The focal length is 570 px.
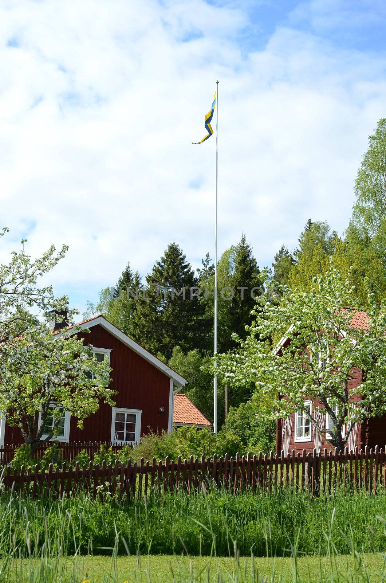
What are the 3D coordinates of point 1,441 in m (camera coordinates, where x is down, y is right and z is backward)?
(5.78, -7.38, -21.88)

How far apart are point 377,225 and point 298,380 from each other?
78.5 ft

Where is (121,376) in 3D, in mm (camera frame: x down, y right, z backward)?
(3859, -3245, -25844)

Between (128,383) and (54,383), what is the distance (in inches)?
460

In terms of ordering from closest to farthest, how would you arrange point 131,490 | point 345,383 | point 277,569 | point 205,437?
1. point 277,569
2. point 131,490
3. point 205,437
4. point 345,383

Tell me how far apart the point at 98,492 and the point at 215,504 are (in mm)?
2077

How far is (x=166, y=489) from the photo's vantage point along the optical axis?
8.82 m

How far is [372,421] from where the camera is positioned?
2134 cm

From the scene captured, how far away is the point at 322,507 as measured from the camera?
7.45 meters

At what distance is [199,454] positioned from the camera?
1258 cm

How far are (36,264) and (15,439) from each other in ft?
40.2

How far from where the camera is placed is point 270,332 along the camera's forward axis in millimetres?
16641

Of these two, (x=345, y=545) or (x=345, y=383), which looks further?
(x=345, y=383)

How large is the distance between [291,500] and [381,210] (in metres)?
31.8

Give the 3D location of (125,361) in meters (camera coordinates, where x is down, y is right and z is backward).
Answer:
(3.22, -3.12, -26.16)

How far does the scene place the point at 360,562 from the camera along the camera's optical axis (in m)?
2.24

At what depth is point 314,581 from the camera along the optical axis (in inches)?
185

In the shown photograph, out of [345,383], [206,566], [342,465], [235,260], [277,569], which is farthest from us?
[235,260]

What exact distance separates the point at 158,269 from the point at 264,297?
40.3 m

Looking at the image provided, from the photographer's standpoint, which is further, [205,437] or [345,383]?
[345,383]

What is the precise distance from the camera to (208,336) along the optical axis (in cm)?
5484

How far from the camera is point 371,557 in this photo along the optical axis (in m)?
6.70
